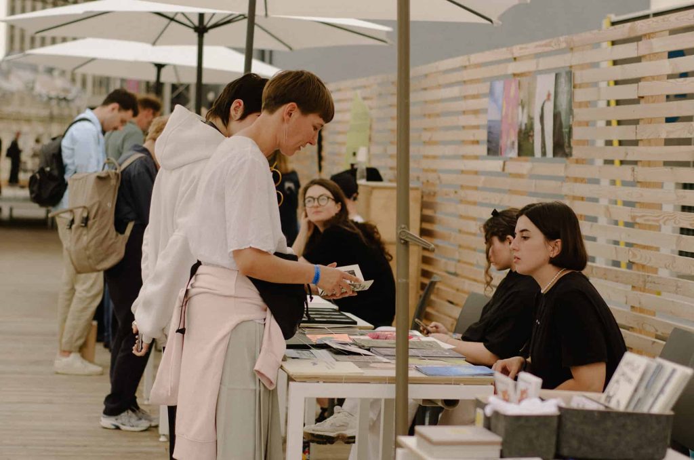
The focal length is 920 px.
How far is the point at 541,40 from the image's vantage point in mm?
6469

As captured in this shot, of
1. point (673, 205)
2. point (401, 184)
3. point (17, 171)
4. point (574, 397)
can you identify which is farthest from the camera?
point (17, 171)

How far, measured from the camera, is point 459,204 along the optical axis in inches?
282

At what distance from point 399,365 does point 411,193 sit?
500 centimetres

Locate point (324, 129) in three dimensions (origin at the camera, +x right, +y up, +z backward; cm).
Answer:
(-28, 123, -1130)

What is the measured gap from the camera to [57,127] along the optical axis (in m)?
23.4

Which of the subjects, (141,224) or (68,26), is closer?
(141,224)

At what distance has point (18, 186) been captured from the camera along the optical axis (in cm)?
1980

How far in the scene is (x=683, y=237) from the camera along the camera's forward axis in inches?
167

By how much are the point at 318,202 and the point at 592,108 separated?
162 centimetres

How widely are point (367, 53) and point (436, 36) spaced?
222 cm

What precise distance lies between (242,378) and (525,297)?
132cm

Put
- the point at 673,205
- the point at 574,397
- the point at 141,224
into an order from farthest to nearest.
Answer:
the point at 141,224, the point at 673,205, the point at 574,397

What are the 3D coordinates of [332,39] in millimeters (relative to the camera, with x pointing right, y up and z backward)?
(-106, 1387, -6738)

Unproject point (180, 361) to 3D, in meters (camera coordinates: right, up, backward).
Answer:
(-0.53, -0.42, -2.93)

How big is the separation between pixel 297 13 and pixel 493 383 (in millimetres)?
2596

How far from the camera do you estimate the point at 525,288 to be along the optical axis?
3.63 meters

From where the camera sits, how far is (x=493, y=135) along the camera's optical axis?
6531mm

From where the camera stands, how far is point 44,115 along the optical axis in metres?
23.2

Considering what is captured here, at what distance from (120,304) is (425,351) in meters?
2.32

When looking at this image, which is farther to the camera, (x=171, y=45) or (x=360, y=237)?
(x=171, y=45)

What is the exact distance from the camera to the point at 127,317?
16.6 ft

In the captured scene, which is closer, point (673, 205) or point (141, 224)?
point (673, 205)
